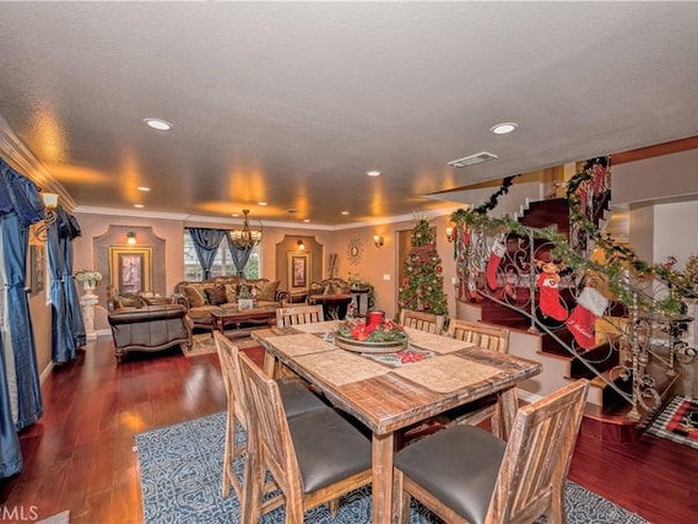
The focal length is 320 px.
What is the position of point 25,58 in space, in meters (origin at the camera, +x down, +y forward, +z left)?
(-0.94, 1.52, 1.49)

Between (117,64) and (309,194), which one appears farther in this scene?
(309,194)

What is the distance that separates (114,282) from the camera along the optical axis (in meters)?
6.63

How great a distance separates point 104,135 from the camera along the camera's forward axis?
248cm

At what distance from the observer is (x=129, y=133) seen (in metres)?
2.42

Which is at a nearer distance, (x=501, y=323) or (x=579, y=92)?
(x=579, y=92)

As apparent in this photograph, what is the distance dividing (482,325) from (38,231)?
176 inches

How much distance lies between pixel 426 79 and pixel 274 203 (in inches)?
167

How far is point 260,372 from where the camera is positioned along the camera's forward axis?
4.41ft

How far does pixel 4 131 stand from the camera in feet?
7.77

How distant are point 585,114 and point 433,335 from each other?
1802 mm

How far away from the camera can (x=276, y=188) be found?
4342mm

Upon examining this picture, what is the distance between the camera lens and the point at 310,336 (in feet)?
8.12

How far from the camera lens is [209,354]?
508 cm

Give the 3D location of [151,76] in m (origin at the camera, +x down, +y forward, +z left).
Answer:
(-0.94, 1.65, 1.00)

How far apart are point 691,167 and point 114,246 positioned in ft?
32.4

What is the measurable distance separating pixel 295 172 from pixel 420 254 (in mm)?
2472

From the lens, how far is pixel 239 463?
2.42 m

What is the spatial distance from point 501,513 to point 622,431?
8.53 feet

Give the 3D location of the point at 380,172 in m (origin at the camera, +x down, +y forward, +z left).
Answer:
(-0.97, 3.50, -0.35)

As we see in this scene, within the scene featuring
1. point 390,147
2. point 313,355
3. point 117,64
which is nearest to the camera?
point 117,64

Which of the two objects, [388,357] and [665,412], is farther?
[665,412]

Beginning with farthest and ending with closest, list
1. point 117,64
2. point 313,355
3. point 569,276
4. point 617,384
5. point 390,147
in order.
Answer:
point 569,276, point 617,384, point 390,147, point 313,355, point 117,64
